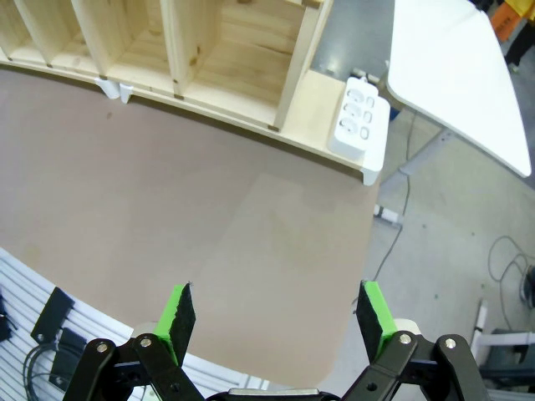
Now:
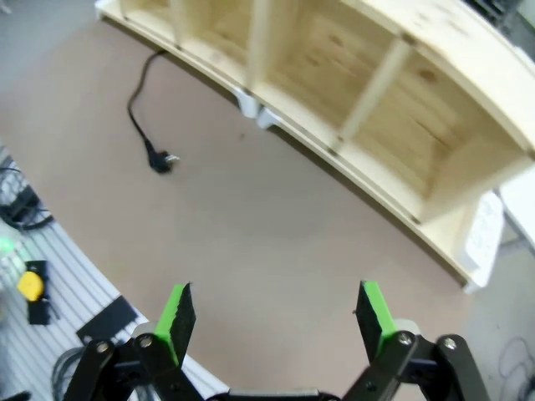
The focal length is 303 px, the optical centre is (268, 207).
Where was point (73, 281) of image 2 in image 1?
[20, 291]
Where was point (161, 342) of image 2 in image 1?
on the gripper
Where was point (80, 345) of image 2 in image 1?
[36, 345]
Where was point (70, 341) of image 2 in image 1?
[29, 345]
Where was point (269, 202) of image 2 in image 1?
[140, 158]
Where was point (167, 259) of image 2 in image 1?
[68, 232]
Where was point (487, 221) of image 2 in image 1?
[360, 107]
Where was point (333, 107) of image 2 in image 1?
hidden
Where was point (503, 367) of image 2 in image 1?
[493, 270]
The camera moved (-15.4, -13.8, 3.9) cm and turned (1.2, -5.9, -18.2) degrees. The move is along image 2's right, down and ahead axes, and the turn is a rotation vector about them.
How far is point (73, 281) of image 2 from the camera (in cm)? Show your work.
Match in image 1: (20, 291)
Lens distortion: too large to triangulate
Depth by eye ≈ 55.6 cm
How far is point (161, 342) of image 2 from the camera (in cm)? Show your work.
Match in image 1: it moves with the camera, so can't triangulate
Depth by eye ≈ 9.2 cm
